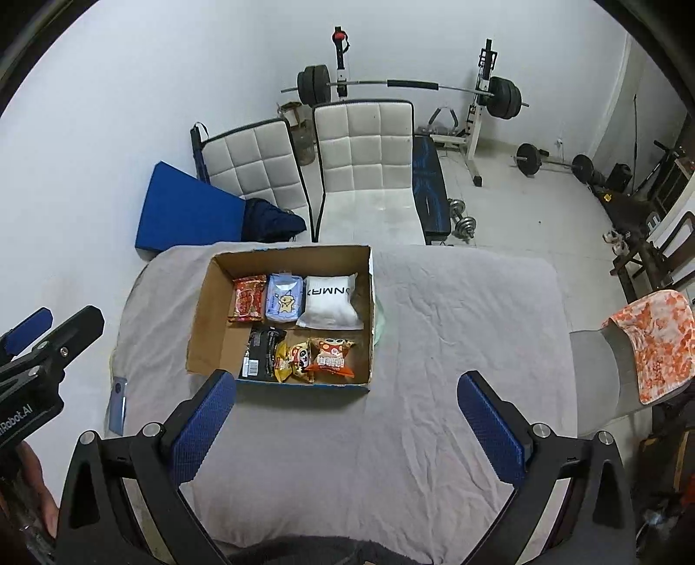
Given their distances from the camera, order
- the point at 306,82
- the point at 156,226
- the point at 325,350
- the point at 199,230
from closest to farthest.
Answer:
the point at 325,350, the point at 156,226, the point at 199,230, the point at 306,82

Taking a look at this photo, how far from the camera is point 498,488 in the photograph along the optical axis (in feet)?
1.120

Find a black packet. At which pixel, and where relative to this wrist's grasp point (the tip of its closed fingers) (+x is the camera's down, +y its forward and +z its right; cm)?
[260, 354], offset (7.9, 36.9, -16.2)

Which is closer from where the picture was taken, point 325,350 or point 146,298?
point 325,350

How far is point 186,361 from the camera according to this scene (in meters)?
0.419

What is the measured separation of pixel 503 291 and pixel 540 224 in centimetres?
152.1

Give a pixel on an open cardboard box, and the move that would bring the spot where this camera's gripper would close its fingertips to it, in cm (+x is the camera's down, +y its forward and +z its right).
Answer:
[203,321], offset (1.6, 35.7, -28.0)

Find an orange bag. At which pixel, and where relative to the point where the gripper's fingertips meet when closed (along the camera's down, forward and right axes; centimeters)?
(332, 356), offset (6.7, 32.3, -2.0)

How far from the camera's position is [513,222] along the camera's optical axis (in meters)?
1.523

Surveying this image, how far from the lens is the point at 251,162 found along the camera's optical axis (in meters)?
0.930

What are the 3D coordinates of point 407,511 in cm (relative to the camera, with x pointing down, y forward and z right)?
(38.2, 35.1, 11.3)

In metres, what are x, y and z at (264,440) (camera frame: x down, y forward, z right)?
(0.273, 0.437, -0.148)

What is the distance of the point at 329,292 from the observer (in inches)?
19.70

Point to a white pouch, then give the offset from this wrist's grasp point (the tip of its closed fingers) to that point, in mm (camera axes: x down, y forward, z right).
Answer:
[332,299], offset (-29, 364, -21)

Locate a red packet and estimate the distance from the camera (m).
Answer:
[248, 298], 0.546 m

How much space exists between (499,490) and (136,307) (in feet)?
3.140

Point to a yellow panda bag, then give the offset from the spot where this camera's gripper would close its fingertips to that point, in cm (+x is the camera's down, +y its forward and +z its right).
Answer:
(295,358), offset (7.6, 33.9, -8.6)

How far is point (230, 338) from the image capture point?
54.4cm

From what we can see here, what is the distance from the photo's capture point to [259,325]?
548mm

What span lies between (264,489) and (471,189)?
2.020m

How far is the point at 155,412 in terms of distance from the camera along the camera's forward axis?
46.2cm

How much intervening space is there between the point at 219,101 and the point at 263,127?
1.282ft

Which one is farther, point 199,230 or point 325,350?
point 199,230
